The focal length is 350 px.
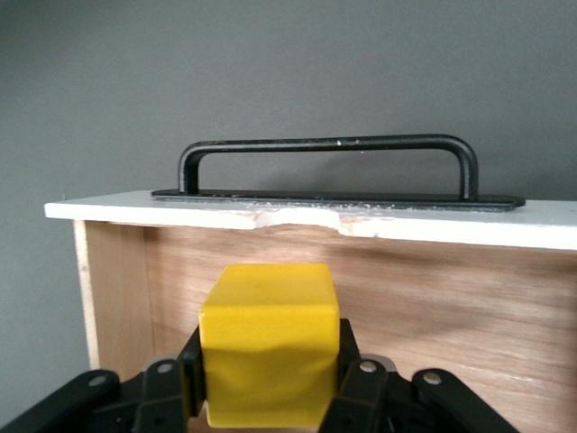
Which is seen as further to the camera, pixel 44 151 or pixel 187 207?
pixel 44 151

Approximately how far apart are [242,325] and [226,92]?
0.285 metres

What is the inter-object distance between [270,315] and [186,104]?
1.010 ft

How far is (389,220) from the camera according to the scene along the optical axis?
0.142m

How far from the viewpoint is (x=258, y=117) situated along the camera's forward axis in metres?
0.345

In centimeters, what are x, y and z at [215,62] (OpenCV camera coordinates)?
(-7.5, -15.5, 34.6)

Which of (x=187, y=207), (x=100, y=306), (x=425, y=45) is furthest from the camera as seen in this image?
(x=425, y=45)

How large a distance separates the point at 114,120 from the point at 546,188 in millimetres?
437

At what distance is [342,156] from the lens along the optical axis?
1.072 ft

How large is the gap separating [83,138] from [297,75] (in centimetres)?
27.9

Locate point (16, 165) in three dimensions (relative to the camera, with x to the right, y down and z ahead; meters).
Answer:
(-0.371, -0.071, 0.466)

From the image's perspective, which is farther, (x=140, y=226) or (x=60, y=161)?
(x=60, y=161)

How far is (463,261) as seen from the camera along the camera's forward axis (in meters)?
0.197

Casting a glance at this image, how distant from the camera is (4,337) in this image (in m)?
0.558

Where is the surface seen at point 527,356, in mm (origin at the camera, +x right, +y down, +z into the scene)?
(134, 79, 196)

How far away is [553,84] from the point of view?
264 millimetres

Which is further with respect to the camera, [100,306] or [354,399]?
[100,306]

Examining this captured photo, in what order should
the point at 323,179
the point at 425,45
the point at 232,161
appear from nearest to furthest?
the point at 425,45
the point at 323,179
the point at 232,161

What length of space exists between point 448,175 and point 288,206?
0.187 meters

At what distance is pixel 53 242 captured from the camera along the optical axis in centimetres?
47.5

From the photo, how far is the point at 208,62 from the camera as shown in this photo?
0.349 metres

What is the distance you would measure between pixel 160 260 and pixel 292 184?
0.146 metres

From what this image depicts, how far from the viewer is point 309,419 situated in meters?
0.126
